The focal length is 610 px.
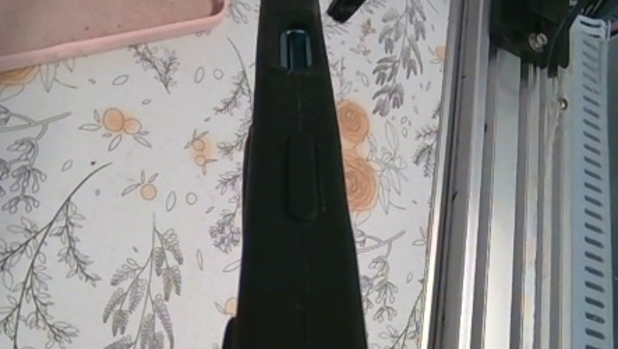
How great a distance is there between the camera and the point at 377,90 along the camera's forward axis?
1.324ft

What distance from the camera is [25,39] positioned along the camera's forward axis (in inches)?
12.00

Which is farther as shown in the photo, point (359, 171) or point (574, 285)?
point (574, 285)

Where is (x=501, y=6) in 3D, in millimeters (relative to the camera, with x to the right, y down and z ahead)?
(143, -125, 469)

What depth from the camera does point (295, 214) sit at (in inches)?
3.03

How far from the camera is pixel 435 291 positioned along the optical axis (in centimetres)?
36.8

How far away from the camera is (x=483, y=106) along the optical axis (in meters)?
0.439

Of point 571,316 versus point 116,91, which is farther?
point 571,316

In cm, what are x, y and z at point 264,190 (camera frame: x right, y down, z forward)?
(-0.6, 0.2, 7.9)

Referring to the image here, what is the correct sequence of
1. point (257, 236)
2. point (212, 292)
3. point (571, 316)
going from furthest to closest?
point (571, 316) → point (212, 292) → point (257, 236)

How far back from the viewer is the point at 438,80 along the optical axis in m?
0.432

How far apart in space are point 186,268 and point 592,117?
350mm

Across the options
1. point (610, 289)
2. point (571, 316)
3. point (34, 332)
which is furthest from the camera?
point (610, 289)

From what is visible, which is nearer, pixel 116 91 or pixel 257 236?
pixel 257 236

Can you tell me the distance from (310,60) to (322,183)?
0.098ft

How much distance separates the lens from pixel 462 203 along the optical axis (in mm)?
400

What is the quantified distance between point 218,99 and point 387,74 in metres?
0.124

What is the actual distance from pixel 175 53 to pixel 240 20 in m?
0.051

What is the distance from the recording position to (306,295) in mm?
70

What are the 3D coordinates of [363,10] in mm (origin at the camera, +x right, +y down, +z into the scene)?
(36, -110, 422)

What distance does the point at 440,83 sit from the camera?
431 mm

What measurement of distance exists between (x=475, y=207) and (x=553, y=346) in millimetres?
102

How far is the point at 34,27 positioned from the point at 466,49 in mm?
294
